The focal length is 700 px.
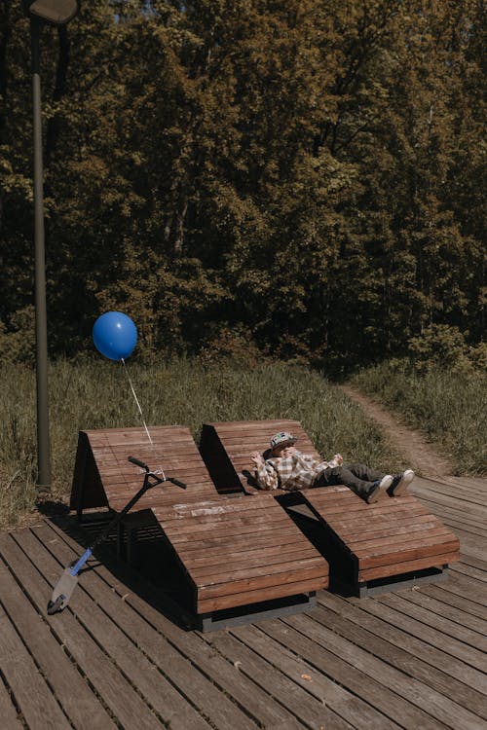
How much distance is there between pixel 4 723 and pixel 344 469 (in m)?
3.23

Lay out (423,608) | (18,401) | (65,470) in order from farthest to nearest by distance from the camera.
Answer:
1. (18,401)
2. (65,470)
3. (423,608)

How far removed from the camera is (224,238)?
18703 millimetres

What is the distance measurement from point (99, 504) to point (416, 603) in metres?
3.01

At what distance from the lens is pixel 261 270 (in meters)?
18.2

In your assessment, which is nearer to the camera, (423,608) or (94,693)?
(94,693)

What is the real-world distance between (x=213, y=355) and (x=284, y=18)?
30.5 ft

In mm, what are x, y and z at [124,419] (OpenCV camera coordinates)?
(-1522, 702, 8867)

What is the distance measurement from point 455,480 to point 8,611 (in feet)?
19.3

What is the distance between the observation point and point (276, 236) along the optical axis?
17.8 m

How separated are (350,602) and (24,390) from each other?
6.97 meters

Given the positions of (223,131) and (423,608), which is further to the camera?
(223,131)

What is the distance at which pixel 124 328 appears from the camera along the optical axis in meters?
7.16

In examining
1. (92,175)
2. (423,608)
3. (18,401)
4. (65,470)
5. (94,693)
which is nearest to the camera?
(94,693)

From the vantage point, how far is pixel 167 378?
11938 mm

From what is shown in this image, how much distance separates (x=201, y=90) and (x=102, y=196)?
3.56 m

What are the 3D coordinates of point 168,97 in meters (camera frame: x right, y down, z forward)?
(-1.87, -6.64, 17.27)

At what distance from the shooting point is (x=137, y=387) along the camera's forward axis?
10875 millimetres

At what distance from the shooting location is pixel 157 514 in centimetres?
473

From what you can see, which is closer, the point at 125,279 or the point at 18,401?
the point at 18,401

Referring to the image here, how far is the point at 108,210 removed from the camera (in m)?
18.2

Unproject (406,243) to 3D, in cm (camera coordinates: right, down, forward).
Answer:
(376, -280, 1603)

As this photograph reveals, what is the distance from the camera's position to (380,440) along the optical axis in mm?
9664
